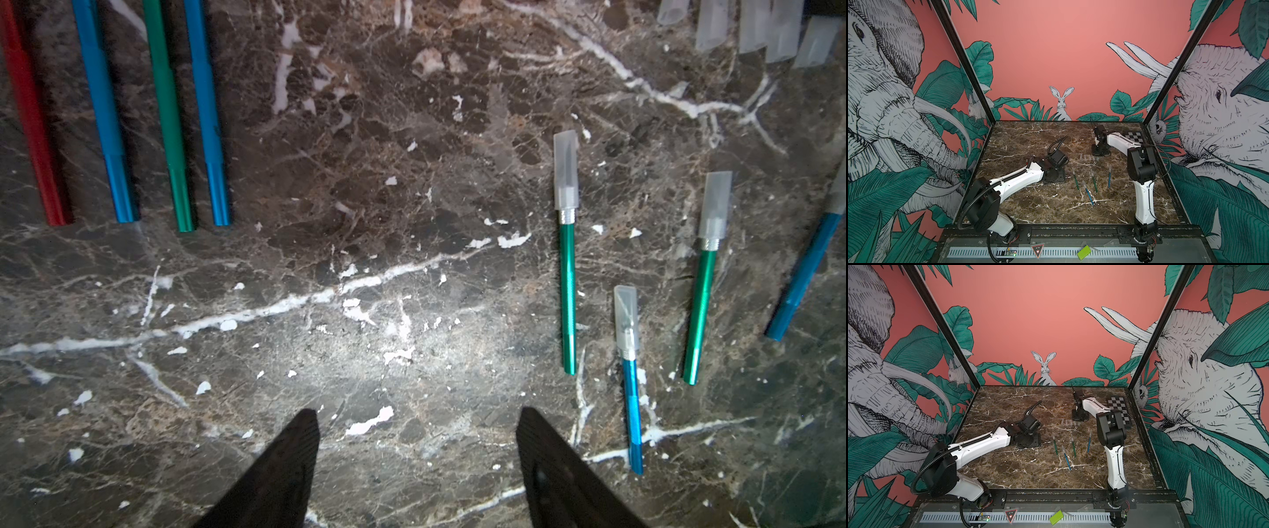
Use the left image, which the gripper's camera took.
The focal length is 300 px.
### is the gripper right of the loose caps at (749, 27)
no

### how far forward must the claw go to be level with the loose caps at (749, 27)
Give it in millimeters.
about 152 mm

